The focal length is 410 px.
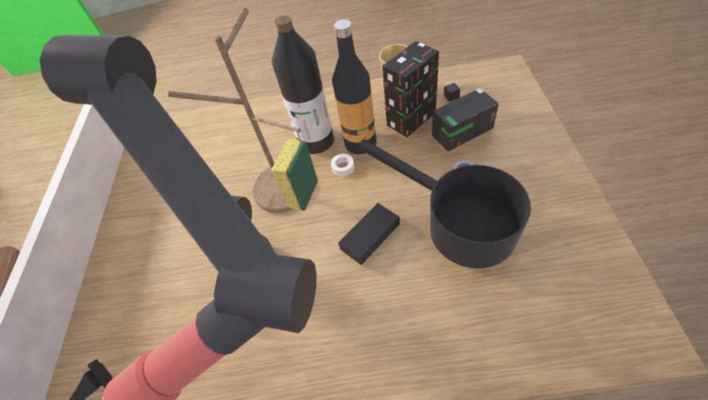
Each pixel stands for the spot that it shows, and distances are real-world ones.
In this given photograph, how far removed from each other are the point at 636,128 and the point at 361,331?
5.175 feet

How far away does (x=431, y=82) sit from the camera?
900 mm

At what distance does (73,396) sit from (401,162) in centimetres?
58.5

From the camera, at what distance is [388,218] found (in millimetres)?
799

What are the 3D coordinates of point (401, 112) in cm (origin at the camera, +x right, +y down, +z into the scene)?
(10.5, -19.4, 90.9)

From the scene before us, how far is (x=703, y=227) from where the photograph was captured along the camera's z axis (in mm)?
1389

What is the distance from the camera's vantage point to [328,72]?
2.13m

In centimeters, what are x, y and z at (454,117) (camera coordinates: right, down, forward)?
(21.4, -17.5, 87.1)

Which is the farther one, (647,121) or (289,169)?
(647,121)

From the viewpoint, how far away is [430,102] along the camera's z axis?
3.098 feet

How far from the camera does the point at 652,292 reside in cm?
68.5

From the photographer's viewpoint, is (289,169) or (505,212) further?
(505,212)

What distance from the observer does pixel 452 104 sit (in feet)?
2.94

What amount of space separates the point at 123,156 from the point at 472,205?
858 millimetres

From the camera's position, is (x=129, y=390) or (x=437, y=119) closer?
(x=129, y=390)

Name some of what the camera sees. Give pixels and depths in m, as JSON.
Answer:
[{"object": "box", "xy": [369, 233], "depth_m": 0.785}, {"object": "sponge", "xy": [295, 174], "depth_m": 0.612}, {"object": "bottle", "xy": [301, 87], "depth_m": 0.806}]

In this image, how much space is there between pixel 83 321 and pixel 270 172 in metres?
0.46

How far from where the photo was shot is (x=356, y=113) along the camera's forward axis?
0.84 metres
